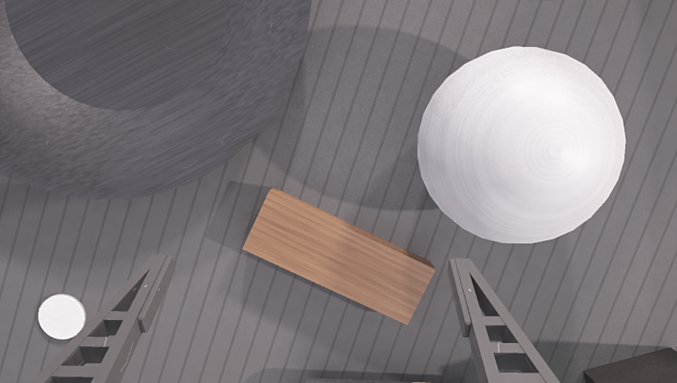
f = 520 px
<question>Along the gripper's pointing direction, how far is the fingertip plane from the coin? [cm]</question>
<answer>4.9 centimetres.</answer>
<question>Please find the distance between the block at [339, 256] and the gripper's fingertips. [cm]</question>
<answer>6.8 centimetres.</answer>
<question>Camera view: the coin left or right of the gripper?</question>
<answer>Left.</answer>
<question>If the gripper were to line up with the ball, would it shift left or right?</question>
<answer>Right.</answer>
<question>How deep is the ball relative to the fingertips, in the gripper's pointing direction? [cm]</question>
<answer>2.7 centimetres.</answer>
<question>gripper to the point at [237, 176]: go left or go right?</question>
<answer>Left.</answer>
<question>Where is the point at [559, 0] left-right relative to the gripper fingers, and how far? [cm]</question>
<answer>9.2 centimetres right.</answer>
<question>Camera distance of the point at [535, 148]? [cm]</question>
<answer>14.7 centimetres.</answer>
